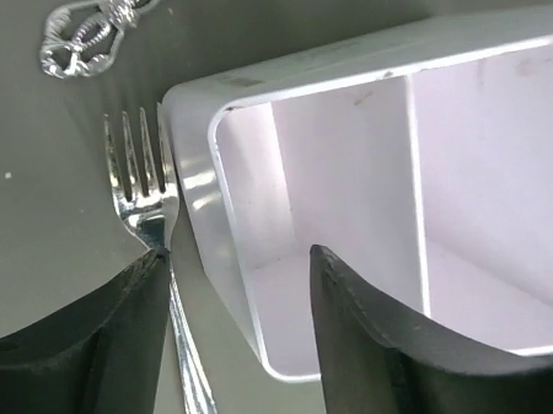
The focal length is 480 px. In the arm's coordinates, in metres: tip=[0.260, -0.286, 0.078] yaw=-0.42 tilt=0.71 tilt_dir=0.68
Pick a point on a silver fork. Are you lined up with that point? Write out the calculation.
Silver fork: at (150, 208)
Where the gripper would land if lowered vertically: (225, 245)
Error right in the image ≈ -0.016 m
Error up in the image ≈ 0.001 m
Image right, in the arm's axes = (cos(yaw), sin(yaw)) = (cos(-0.42), sin(-0.42)) = (0.913, -0.408)
Image up, in the arm's axes = (-sin(yaw), cos(yaw)) = (0.408, 0.913)
Move = error right × image right + error up × image up = -0.016 × (0.913, -0.408) + 0.001 × (0.408, 0.913) = (-0.014, 0.007) m
New position = tip + move = (0.260, -0.286) + (-0.014, 0.007) = (0.246, -0.279) m
Distance to move = √((-0.014)² + 0.007²) = 0.016 m
Lined up (within 0.02 m)? 0.016 < 0.02, so yes
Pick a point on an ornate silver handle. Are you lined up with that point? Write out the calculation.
Ornate silver handle: at (100, 23)
Where the gripper would land if lowered vertically: (225, 245)
Error right in the image ≈ -0.031 m
Error up in the image ≈ 0.074 m
Image right, in the arm's axes = (cos(yaw), sin(yaw)) = (cos(-0.42), sin(-0.42)) = (0.913, -0.408)
Image up, in the arm's axes = (-sin(yaw), cos(yaw)) = (0.408, 0.913)
Move = error right × image right + error up × image up = -0.031 × (0.913, -0.408) + 0.074 × (0.408, 0.913) = (0.002, 0.080) m
New position = tip + move = (0.260, -0.286) + (0.002, 0.080) = (0.262, -0.206) m
Distance to move = √(0.002² + 0.080²) = 0.080 m
Lined up (within 0.02 m)? 0.080 ≥ 0.02, so no
